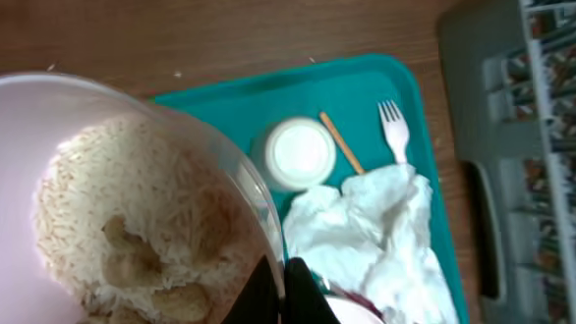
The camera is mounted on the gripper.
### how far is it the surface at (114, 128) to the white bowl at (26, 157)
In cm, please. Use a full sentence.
The vector from the surface at (114, 128) to the white bowl at (26, 157) has a length of 3.1 cm.

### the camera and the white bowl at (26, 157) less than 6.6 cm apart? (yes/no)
No.

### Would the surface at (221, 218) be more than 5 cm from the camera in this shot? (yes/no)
Yes.

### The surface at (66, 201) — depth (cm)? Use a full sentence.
Measured from the camera, the surface at (66, 201) is 11.9 cm away.

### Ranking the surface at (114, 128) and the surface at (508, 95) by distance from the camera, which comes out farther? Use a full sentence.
Of the surface at (114, 128) and the surface at (508, 95), the more remote from the camera is the surface at (508, 95).

